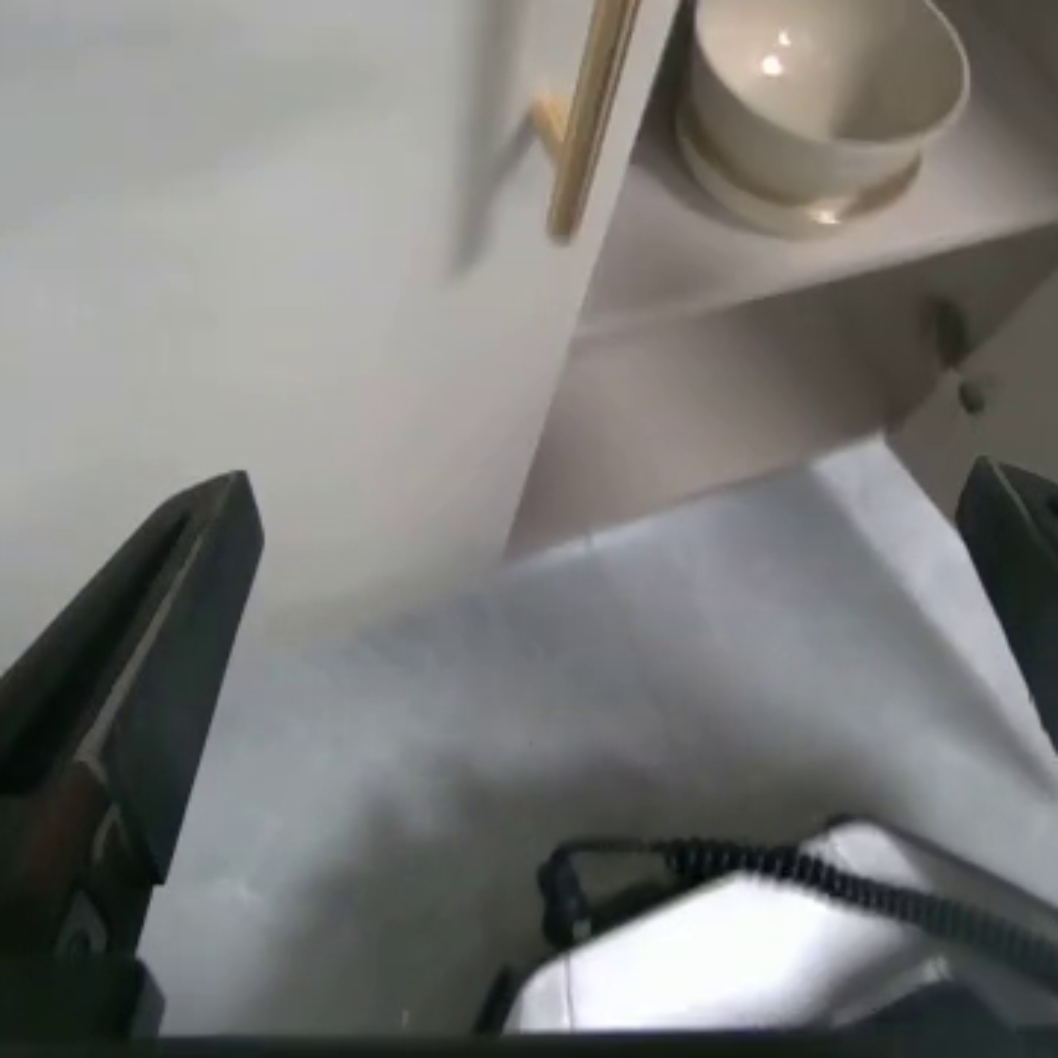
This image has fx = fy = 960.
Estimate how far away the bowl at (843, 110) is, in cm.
51.1
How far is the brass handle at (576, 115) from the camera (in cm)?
28.2
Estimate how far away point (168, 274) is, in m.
0.276
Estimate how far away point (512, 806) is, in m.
0.776
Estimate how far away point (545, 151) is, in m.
0.296
